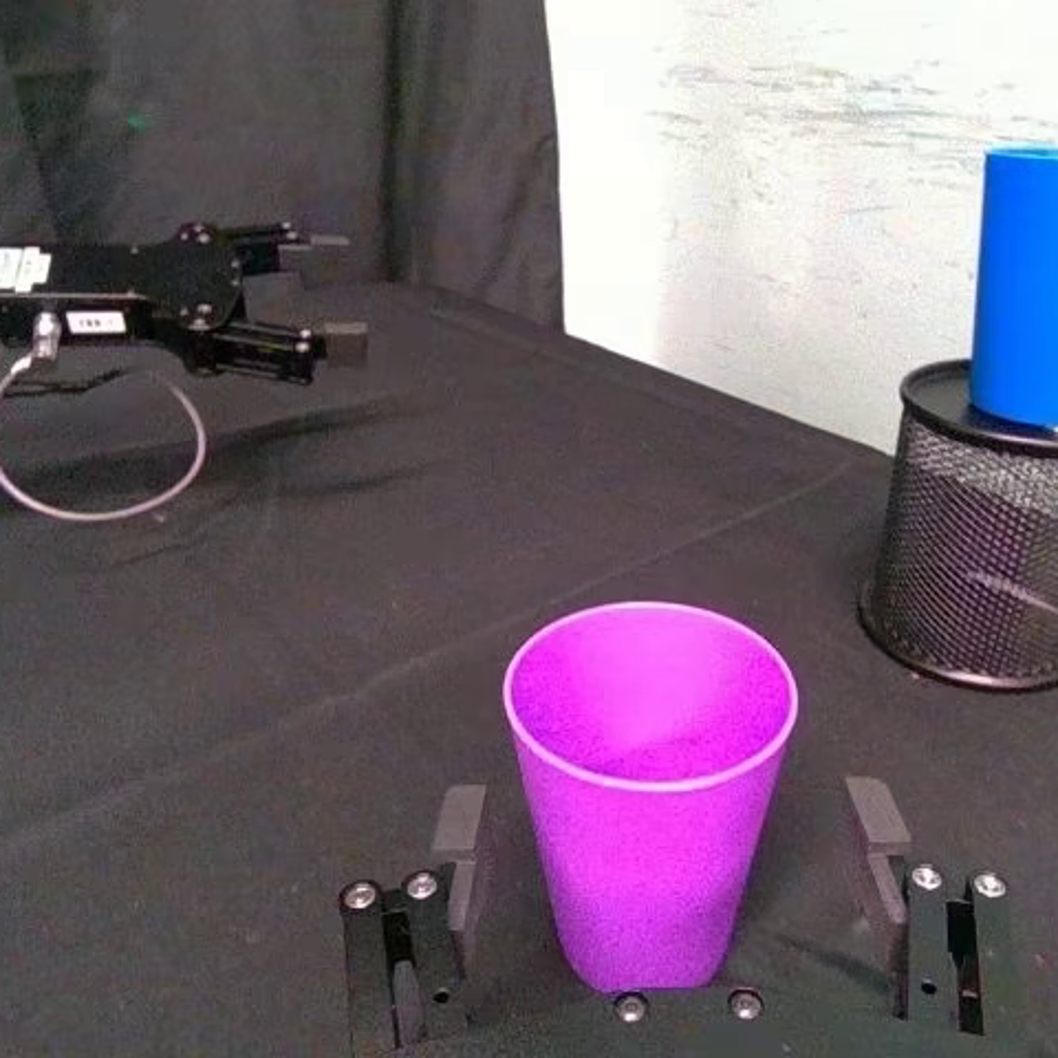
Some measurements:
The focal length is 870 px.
Query: How long does the purple cup measure from end to end?
Result: 0.092 meters
Query: Quick one: is the purple cup under 0.02 meters wide? Answer yes or no.
Result: no
